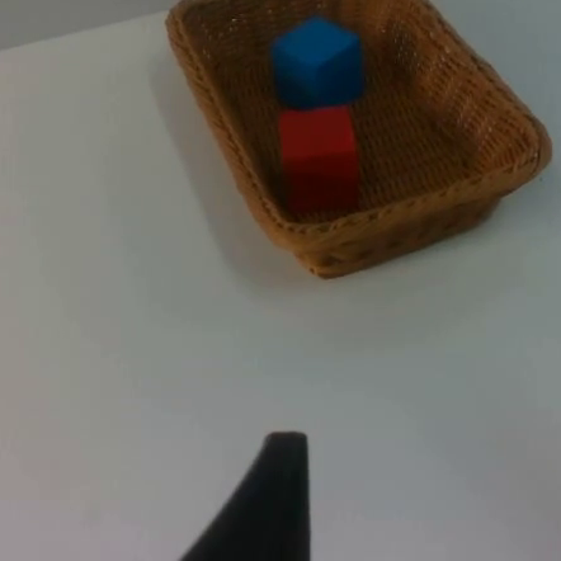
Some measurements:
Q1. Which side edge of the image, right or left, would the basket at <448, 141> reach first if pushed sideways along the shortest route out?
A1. right

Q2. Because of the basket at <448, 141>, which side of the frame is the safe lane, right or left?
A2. left

